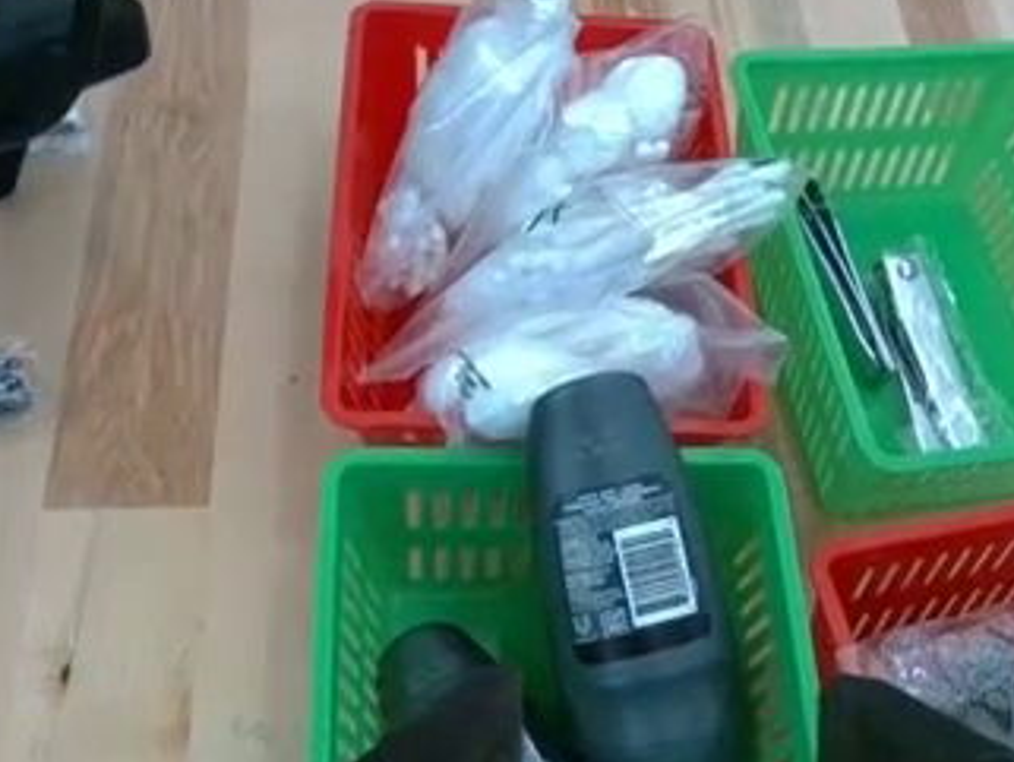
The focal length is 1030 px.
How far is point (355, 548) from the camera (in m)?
0.25
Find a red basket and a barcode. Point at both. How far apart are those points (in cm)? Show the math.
Red basket: pixel (399, 30), depth ≈ 31.8 cm
Barcode: pixel (658, 589), depth ≈ 23.0 cm
Gap across the image ≈ 18.5 cm
Depth gap = 31.8 - 23.0 = 8.8 cm
Straight-line distance = √(gap across the image² + depth gap²) = √(18.5² + 8.8²) = 20.5 cm
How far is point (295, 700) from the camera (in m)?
0.28
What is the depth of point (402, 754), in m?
0.08
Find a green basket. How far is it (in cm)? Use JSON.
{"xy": [428, 507], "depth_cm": 26.0}
